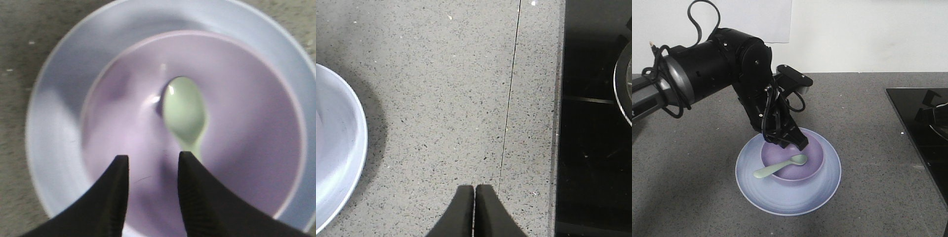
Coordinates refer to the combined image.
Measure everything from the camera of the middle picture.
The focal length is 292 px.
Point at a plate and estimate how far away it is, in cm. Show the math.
Position in the image: (340, 149)
Edge pixels: (326, 68), (326, 225)
Size in the image = 225 - 68 = 157 px
Real size ≈ 17.4 cm
Distance = focal length * real size / size in the image = 292 * 17.4 / 157 = 32.4 cm
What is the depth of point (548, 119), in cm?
34.1
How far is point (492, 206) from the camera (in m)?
0.10
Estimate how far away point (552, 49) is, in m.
0.38
